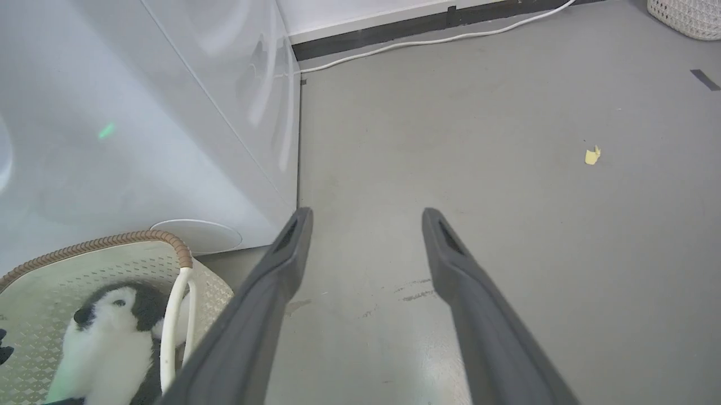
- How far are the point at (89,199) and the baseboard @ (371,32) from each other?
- The distance is about 643 millimeters.
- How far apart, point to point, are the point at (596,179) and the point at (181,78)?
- It comes to 560 millimeters.
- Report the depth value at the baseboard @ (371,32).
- Roughly 664 millimeters.
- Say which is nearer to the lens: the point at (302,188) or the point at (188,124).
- Closer: the point at (188,124)
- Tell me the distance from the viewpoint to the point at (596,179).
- Maybe 419 millimeters.
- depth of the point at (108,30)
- Its depth is about 157 millimeters.
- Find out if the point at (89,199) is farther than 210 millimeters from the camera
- Yes.
